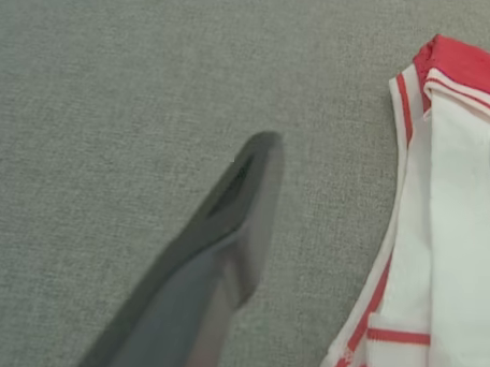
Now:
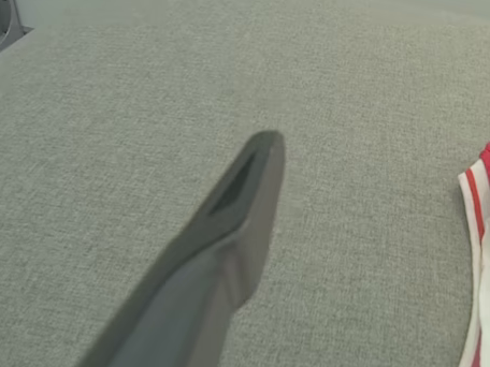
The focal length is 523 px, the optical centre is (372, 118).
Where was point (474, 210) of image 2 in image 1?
[403, 114]
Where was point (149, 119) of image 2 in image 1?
[68, 30]
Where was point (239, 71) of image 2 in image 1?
out of view
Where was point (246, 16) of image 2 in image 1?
out of view
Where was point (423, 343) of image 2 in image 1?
[341, 245]
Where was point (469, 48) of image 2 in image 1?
out of view
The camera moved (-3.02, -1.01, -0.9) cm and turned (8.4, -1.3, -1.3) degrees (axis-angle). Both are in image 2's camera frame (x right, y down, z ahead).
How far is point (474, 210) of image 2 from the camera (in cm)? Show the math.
In image 1: (403, 114)
Lens distortion: small
Corrected for the turn = (403, 114) rotated by (-8.4, 1.3, 1.3) degrees = (415, 192)
Shift in x = 415 − 474 = -59 px
Pixels from centre = 415 − 372 = 43 px
Depth = (focal length × move right − pixels from centre × move ahead) ÷ shift = (523 × (-3.02) − 43 × (-0.9)) ÷ (-59) = (-1579.46 − (-38.7)) ÷ (-59) = -1540.76 ÷ (-59) = 26.1 cm
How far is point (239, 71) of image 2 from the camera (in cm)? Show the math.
In image 1: out of view, so can't triangulate
Depth ≈ 34.4 cm
